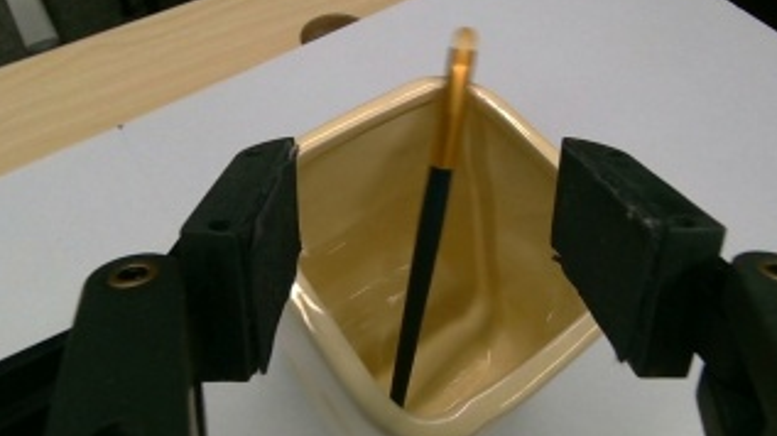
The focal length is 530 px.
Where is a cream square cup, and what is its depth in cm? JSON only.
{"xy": [508, 322], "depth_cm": 20.9}
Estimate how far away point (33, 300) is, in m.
0.224
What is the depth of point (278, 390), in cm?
21.1
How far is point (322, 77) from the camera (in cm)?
30.4
